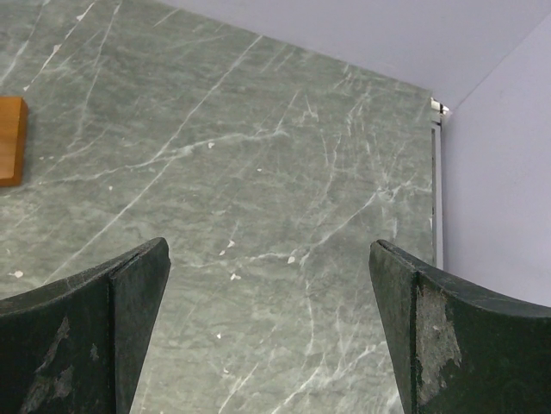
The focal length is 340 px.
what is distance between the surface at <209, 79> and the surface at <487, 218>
Approximately 45.0cm.

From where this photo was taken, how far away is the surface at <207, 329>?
Approximately 37.2cm.

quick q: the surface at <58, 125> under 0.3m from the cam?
No.

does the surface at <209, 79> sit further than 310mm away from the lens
Yes.

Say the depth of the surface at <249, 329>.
Approximately 38.0cm.

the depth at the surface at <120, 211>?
Approximately 40.7cm.

